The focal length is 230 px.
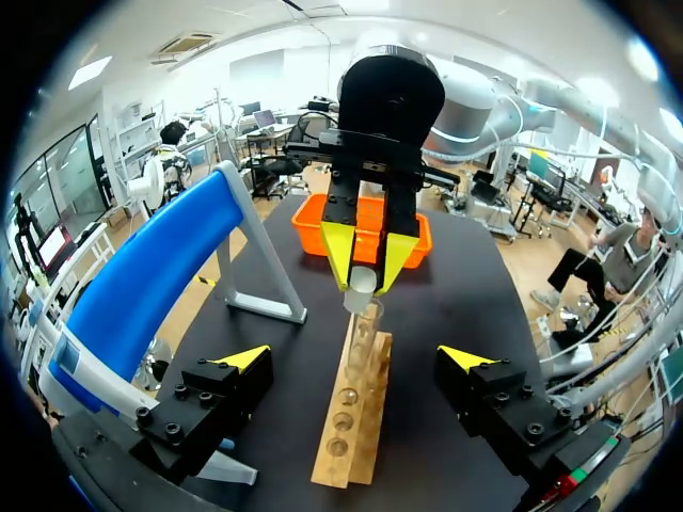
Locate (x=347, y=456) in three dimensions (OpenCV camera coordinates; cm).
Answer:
(-0.5, 18.8, 16.8)

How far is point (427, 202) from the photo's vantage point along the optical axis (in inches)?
99.35

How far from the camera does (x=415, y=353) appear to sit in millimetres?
347

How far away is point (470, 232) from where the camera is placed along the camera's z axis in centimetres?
62.7

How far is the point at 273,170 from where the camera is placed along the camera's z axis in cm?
204.3

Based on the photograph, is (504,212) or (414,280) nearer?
(414,280)

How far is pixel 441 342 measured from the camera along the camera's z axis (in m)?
0.360

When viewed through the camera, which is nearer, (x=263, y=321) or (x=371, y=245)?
(x=263, y=321)

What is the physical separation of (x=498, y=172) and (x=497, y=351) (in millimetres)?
2319

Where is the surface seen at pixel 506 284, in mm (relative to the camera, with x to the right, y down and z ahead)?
(384, 42, 469)

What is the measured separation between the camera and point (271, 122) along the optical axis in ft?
6.967

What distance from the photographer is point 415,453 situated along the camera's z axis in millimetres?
224

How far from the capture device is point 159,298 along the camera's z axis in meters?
0.136

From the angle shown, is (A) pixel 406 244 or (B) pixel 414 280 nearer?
(A) pixel 406 244

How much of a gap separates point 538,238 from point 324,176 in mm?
2918

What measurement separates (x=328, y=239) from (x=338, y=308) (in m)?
0.257

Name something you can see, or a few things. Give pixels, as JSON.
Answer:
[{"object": "tube", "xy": [363, 321]}]

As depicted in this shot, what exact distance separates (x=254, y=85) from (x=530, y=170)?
5.777m
